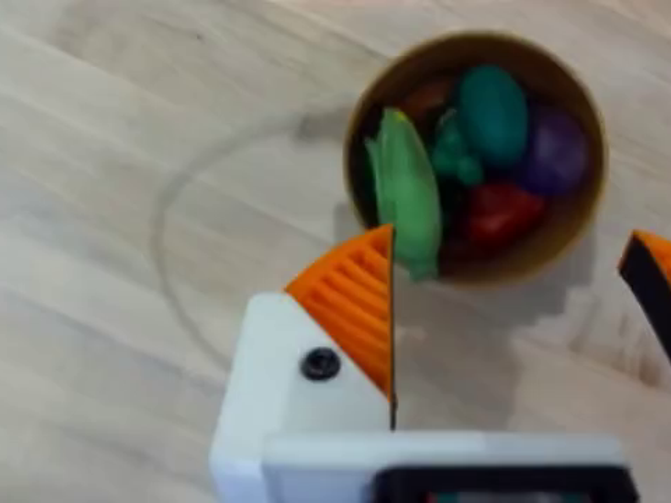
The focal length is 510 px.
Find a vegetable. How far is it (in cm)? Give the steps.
Location: (406, 192)
Edges: (391, 107), (421, 279)
Apparent size = sqrt((421 - 391)^2 + (279 - 107)^2) = 175 px
Physical size: about 10.4 cm
Depth = focal length * physical size / apparent size = 510 * 10.4 / 175 = 30.3 cm
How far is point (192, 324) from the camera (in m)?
0.39
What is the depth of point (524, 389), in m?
0.38
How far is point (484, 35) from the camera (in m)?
0.29
